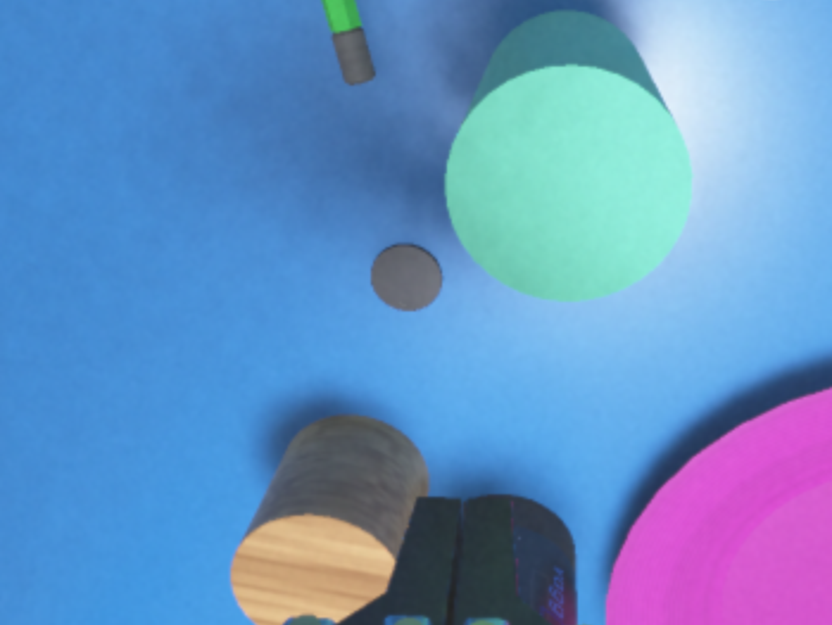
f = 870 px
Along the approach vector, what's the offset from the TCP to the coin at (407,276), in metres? 0.101 metres
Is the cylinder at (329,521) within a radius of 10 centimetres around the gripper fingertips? yes
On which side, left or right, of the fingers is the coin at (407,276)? left
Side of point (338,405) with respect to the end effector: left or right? left
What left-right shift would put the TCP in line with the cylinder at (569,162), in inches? right 0.7 inches
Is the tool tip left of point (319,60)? no
